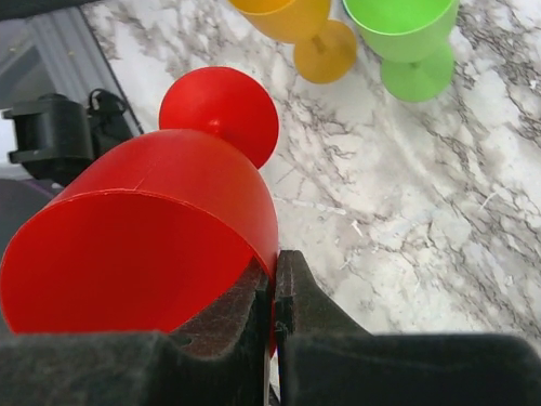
Please tell me the depth of pixel (489, 186) as seen from the camera. Report lengths in centimeters.
40.4 centimeters

Please tell me the depth of pixel (450, 342) as seen from the camera. Report lengths in centimeters.
3.3 centimeters

Please tell me the depth of pixel (223, 158) as seen from the camera. Report lengths in centimeters.
14.2 centimeters

Please tell me the depth of pixel (36, 317) as seen from the camera. Report lengths in centimeters.
13.7 centimeters

